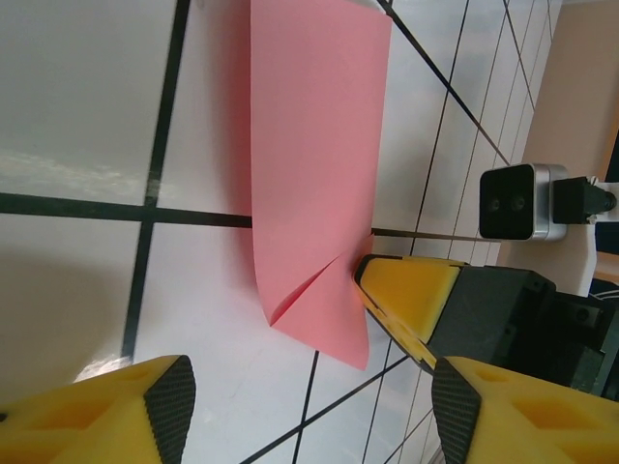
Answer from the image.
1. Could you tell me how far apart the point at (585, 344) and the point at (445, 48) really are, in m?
0.179 m or so.
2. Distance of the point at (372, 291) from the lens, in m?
Roughly 0.174 m.
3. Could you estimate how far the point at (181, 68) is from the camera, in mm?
I'd estimate 95 mm.
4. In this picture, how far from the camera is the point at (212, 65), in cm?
It's 10.2 cm away.
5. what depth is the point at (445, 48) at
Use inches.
Depth: 9.1 in.
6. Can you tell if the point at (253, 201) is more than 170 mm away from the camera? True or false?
False.
